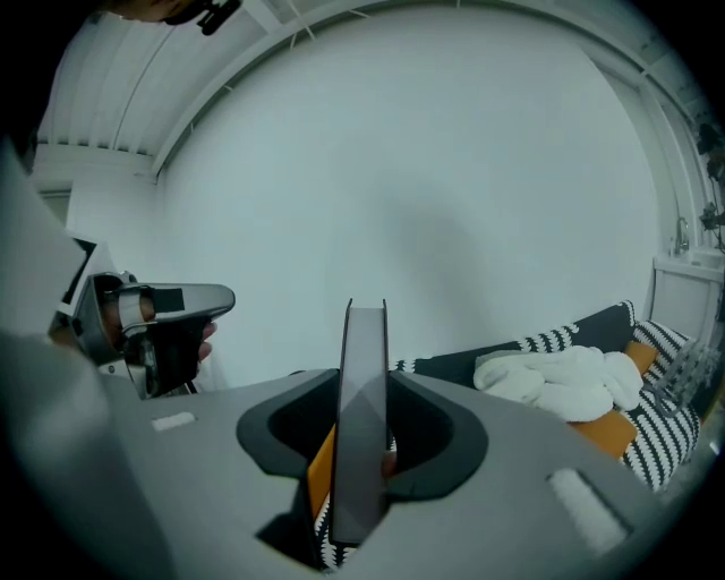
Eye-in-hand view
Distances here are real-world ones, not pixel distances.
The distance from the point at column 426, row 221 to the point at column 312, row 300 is 56.1 cm.
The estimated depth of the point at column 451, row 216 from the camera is 53.7 cm.
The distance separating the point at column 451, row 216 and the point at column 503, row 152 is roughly 35.1 cm.
